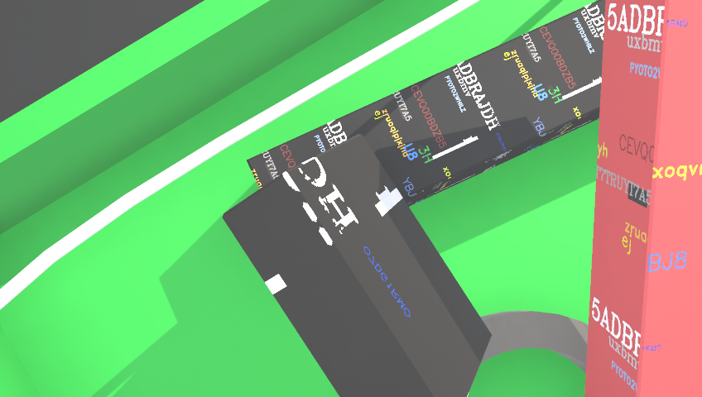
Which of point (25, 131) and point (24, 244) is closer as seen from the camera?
point (25, 131)

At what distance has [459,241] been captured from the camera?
34.7 centimetres

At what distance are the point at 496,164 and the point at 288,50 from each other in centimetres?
10.3

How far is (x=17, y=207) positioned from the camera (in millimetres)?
330

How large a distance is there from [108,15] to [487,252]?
0.664 feet

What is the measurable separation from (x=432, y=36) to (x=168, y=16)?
12.1 cm

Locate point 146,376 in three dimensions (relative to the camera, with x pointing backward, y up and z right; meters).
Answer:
(-0.340, -0.076, -0.088)

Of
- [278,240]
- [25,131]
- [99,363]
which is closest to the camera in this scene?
[278,240]

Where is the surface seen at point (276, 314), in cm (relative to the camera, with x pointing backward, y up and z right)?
(-34.3, -5.0, -3.2)

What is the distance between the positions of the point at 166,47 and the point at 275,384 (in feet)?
0.487

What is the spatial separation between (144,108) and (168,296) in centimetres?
8.5

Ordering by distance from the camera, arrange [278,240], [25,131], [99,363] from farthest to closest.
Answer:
[99,363] → [25,131] → [278,240]

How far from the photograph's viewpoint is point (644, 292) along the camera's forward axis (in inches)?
9.51

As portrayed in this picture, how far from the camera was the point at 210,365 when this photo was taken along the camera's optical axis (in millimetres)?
341

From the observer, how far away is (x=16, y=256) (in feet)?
1.138

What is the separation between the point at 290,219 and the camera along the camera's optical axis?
23.4 cm

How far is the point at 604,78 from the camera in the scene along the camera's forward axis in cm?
25.5

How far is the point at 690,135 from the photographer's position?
23.0 centimetres

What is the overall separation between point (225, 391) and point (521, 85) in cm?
17.7

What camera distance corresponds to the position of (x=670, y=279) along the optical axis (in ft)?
0.791

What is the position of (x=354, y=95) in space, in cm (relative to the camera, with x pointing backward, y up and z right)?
(-35.5, 4.6, 0.2)

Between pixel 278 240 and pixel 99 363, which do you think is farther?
pixel 99 363
